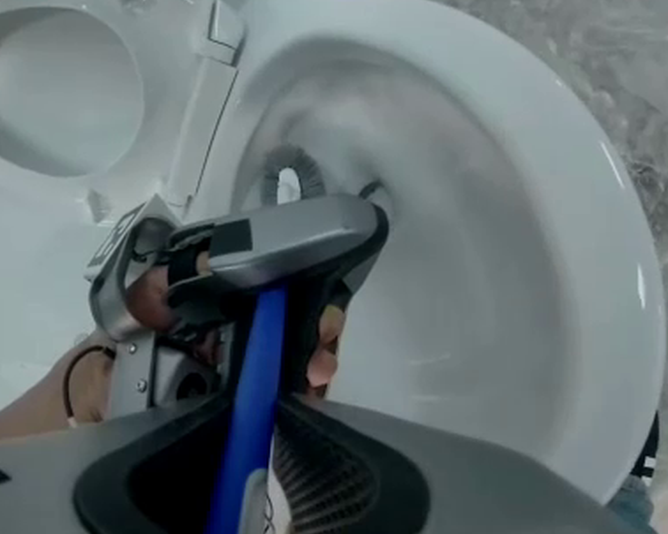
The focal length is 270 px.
### Estimate the distance that separates the spot at pixel [336, 83] and the spot at pixel [230, 458].
a: 333 millimeters b: 667 millimeters c: 166 millimeters
a

### Is the spot at pixel [179, 103] in front of the spot at pixel [375, 184], as seen from the camera?
a: No b: Yes
b

### Tell me the depth offset from the spot at pixel [133, 253] to the spot at pixel [336, 83].
a: 271 millimeters b: 146 millimeters
b

### Let me check the distance from the spot at pixel [50, 82] to the spot at pixel [333, 147].
a: 403 millimeters b: 701 millimeters
a

### is the spot at pixel [50, 82] closer than 120 millimeters to the camera
a: Yes b: No
b

